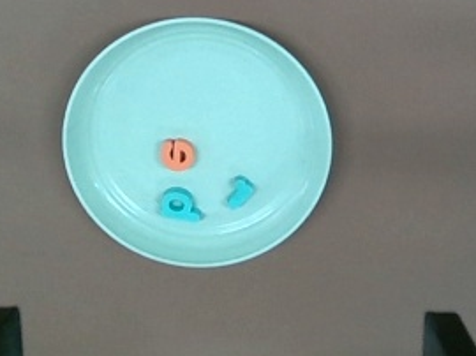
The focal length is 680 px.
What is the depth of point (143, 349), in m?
0.58
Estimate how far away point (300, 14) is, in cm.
50.3
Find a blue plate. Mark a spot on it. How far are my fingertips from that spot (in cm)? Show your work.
Where the fingertips would meet: pixel (229, 326), depth ≈ 16.4 cm
Blue plate: pixel (201, 97), depth ≈ 51.6 cm
Forward = object depth − fingertip depth = 51.6 − 16.4 = 35.2 cm
Right of the fingertips ≈ -4.4 cm
Down from the fingertips ≈ -4.5 cm
Distance = √(forward² + right² + down²) = √(35.2² + (-4.4)² + (-4.5)²) = 35.8 cm
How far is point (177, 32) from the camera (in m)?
0.49
